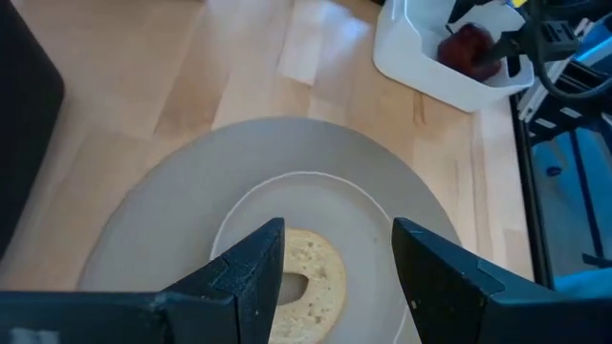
Query: how much further does the gripper need to advance to be level with the bagel at pixel 311,272
I need it in m.
Result: about 0.127 m
Query: How far must the end effector travel sideways and vertically to aim directly at the bagel at pixel 311,272 (m)?
Result: left by 0.008 m; down by 0.116 m
